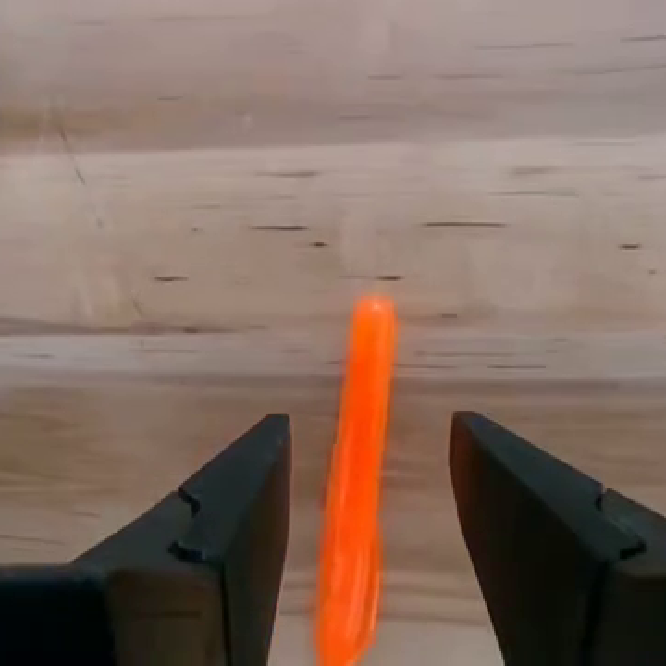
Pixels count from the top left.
(1) How much more forward travel do the fingers need to be level with the orange marker?
Options: 26 millimeters | 14 millimeters
Solution: 26 millimeters
(2) Give the vertical distance between the gripper's pointing direction and the orange marker in the hand-mounted camera view.
Options: up by 25 millimeters | down by 25 millimeters
Solution: down by 25 millimeters
(3) By how much, and which way, is the orange marker off to the side of the gripper? No need to be exact.
Solution: Left by 2 millimeters
